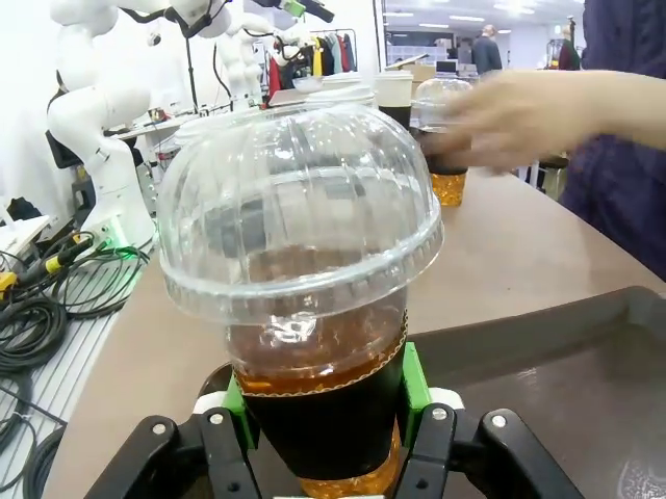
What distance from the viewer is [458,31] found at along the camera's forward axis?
5.05 m

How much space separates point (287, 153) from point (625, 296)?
1.089 ft

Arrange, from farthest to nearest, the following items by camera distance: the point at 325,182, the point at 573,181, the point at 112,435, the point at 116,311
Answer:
the point at 116,311 → the point at 573,181 → the point at 112,435 → the point at 325,182

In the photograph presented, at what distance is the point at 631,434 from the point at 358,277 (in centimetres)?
24.3

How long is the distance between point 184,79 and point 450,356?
8.960 feet

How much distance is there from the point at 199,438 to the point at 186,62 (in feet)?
9.26

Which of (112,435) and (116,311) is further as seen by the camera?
(116,311)

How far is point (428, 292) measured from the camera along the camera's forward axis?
34.2cm

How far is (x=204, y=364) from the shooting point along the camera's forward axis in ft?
0.92

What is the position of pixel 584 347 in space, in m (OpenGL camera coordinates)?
(0.201, -0.071, -0.250)

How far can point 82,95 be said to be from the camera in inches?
24.29

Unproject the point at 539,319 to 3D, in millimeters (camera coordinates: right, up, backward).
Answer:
(157, -46, -256)

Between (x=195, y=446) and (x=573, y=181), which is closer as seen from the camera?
(x=195, y=446)

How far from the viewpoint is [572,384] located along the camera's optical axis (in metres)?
0.22

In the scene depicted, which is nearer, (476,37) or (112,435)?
(112,435)

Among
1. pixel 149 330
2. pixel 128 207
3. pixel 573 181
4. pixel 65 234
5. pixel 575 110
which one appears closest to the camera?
pixel 575 110

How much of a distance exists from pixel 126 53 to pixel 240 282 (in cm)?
285.7

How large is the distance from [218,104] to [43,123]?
1733 millimetres

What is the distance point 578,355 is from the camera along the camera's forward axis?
245mm

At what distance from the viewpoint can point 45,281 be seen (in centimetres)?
64.8

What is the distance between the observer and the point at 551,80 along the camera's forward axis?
23.8cm

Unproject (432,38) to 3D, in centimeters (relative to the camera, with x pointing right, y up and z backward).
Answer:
(154.5, 345.7, -506.5)

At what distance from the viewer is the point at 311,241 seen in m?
0.07
